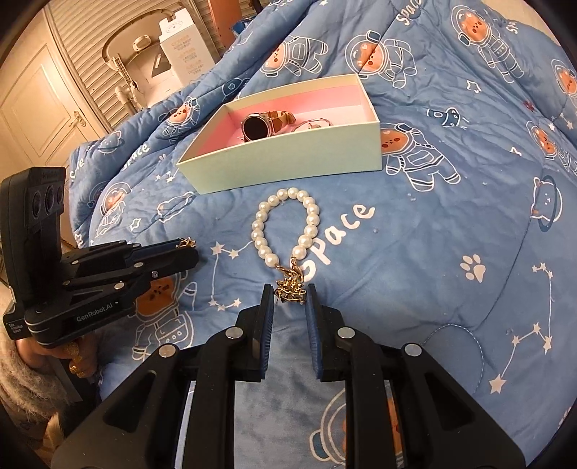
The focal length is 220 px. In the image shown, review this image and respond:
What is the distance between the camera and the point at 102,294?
0.09m

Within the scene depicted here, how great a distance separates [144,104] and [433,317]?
143.4 centimetres

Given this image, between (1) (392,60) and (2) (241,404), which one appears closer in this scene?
(2) (241,404)

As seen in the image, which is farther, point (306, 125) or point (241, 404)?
point (306, 125)

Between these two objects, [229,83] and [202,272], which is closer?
[202,272]

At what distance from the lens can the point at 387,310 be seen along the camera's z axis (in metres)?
0.11

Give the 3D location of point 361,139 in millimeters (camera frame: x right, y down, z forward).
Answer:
(58, -73, 156)

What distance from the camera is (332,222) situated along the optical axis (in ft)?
0.53

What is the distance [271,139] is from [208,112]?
25.7cm

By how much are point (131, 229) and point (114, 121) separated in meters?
1.39

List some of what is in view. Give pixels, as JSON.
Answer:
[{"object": "pearl bracelet", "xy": [285, 226]}]

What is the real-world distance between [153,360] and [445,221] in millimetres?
184

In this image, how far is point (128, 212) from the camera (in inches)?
10.14

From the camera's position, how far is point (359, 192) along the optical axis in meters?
0.17

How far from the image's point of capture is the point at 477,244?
0.367ft

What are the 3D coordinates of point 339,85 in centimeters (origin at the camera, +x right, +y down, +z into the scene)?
(6.8, -19.3, 23.9)

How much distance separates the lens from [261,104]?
278mm

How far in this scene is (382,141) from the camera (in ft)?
0.66
